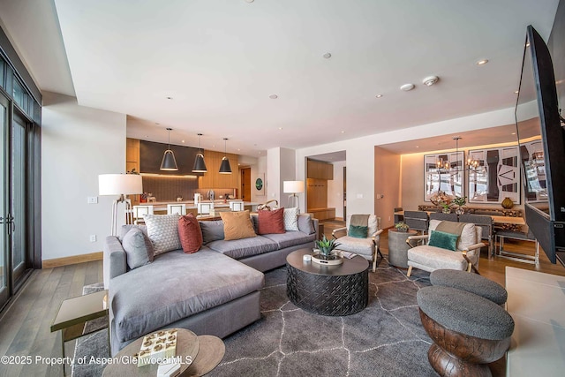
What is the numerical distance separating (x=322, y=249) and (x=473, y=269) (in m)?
2.21

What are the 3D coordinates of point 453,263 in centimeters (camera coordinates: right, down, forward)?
(219, 96, 285)

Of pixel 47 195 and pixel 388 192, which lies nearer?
pixel 47 195

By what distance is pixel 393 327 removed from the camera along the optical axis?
2.12 metres

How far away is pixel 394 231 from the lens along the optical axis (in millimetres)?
3748

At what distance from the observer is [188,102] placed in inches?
149

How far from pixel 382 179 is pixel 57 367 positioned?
269 inches

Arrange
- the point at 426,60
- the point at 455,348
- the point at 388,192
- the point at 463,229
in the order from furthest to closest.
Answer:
1. the point at 388,192
2. the point at 463,229
3. the point at 426,60
4. the point at 455,348

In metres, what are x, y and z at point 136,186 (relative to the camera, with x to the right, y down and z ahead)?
(-2.20, -0.03, 3.34)

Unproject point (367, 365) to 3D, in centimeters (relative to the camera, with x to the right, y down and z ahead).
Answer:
(64, 133, 166)

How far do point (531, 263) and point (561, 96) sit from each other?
406 cm

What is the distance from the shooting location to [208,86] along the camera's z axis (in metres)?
3.16

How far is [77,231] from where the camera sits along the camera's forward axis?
399 cm

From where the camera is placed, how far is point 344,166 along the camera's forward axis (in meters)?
9.45

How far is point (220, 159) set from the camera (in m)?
8.76

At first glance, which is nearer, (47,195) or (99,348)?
(99,348)

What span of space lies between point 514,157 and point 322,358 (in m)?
7.04

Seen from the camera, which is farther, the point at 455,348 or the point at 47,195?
the point at 47,195

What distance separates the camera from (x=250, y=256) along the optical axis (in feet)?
10.7

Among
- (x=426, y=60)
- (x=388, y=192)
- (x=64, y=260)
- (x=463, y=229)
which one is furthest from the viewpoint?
(x=388, y=192)

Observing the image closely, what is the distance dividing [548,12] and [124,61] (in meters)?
4.09

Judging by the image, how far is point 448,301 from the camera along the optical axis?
5.28 ft

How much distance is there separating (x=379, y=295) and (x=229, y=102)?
143 inches
